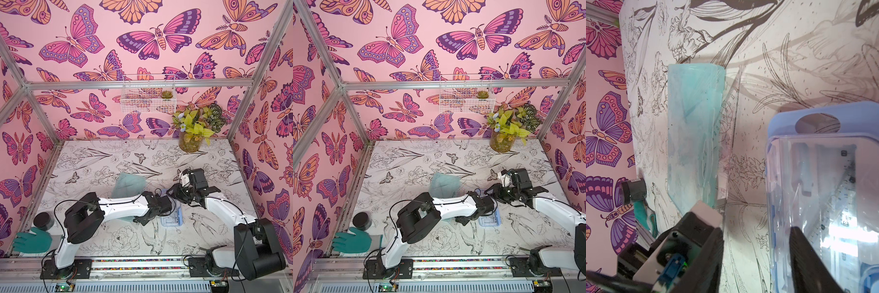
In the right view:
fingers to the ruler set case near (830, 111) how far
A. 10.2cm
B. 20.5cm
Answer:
A.
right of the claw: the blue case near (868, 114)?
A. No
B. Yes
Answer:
B.
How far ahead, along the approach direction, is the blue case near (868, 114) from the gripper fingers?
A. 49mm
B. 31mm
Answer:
A.
